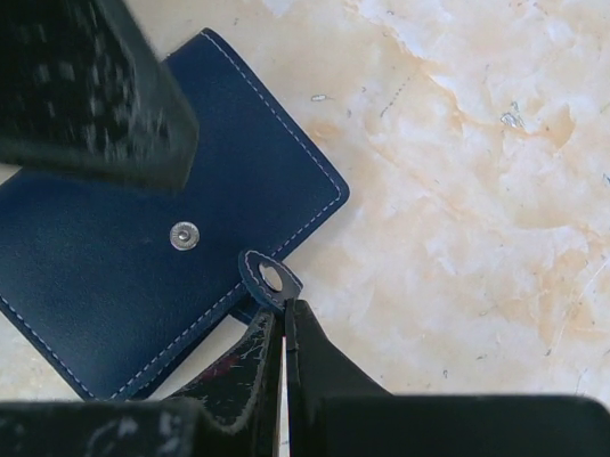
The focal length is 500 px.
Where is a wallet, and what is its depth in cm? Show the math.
Position in the image: (71, 247)
Opposite edges: (21, 331), (293, 121)
Size in the image = sqrt((293 - 21)^2 + (331 - 121)^2) = 344 px
Physical size ≈ 10.5 cm
Depth = focal length * physical size / size in the image = 500 * 10.5 / 344 = 15.3 cm
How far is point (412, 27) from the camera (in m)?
0.202
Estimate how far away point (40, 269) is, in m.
0.144
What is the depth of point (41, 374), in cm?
15.6
